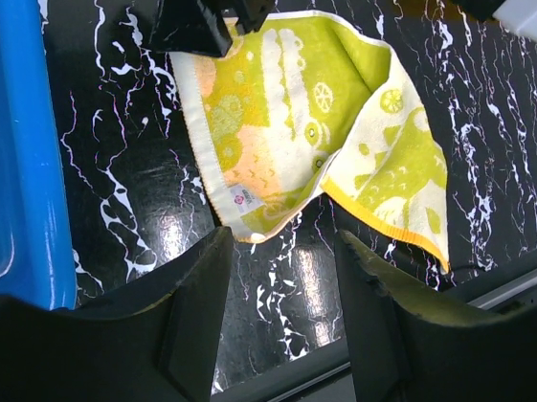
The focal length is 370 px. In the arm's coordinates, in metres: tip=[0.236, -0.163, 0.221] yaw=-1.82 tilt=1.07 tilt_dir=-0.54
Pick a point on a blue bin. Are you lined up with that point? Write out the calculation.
Blue bin: at (33, 218)
Spot straight below the gripper: (172, 241)
Error right in the picture: about -0.094 m
Error up in the picture: about 0.010 m
Picture right, in the arm's axes = (cos(yaw), sin(yaw)) = (cos(-1.82), sin(-1.82)) = (-0.247, -0.969)
Picture up, in the arm's axes = (-sin(yaw), cos(yaw)) = (0.969, -0.247)
Move = error right * picture right + error up * picture up = -0.094 * (-0.247, -0.969) + 0.010 * (0.969, -0.247) = (0.033, 0.089) m
Target = tip + move = (0.236, -0.163) + (0.033, 0.089) = (0.269, -0.074) m
Distance to move = sqrt(0.033^2 + 0.089^2) = 0.095 m
Lined up (within 0.02 m)? 0.095 >= 0.02, so no
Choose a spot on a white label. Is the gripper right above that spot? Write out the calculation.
White label: at (246, 203)
Spot straight below the gripper: (172, 241)
Error right in the picture: about 0.066 m
Error up in the picture: about 0.037 m
Picture right, in the arm's axes = (cos(yaw), sin(yaw)) = (cos(-1.82), sin(-1.82)) = (-0.247, -0.969)
Picture up, in the arm's axes = (-sin(yaw), cos(yaw)) = (0.969, -0.247)
Move = error right * picture right + error up * picture up = 0.066 * (-0.247, -0.969) + 0.037 * (0.969, -0.247) = (0.020, -0.073) m
Target = tip + move = (0.236, -0.163) + (0.020, -0.073) = (0.256, -0.236) m
Distance to move = sqrt(0.020^2 + (-0.073)^2) = 0.076 m
Lined up (within 0.02 m)? 0.076 >= 0.02, so no
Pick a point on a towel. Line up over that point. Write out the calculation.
Towel: at (308, 112)
Spot straight below the gripper: (172, 241)
Error right in the picture: about 0.134 m
Error up in the picture: about 0.140 m
Picture right, in the arm's axes = (cos(yaw), sin(yaw)) = (cos(-1.82), sin(-1.82)) = (-0.247, -0.969)
Picture up, in the arm's axes = (-sin(yaw), cos(yaw)) = (0.969, -0.247)
Move = error right * picture right + error up * picture up = 0.134 * (-0.247, -0.969) + 0.140 * (0.969, -0.247) = (0.103, -0.164) m
Target = tip + move = (0.236, -0.163) + (0.103, -0.164) = (0.339, -0.327) m
Distance to move = sqrt(0.103^2 + (-0.164)^2) = 0.194 m
Lined up already (within 0.02 m)? 0.194 >= 0.02, so no
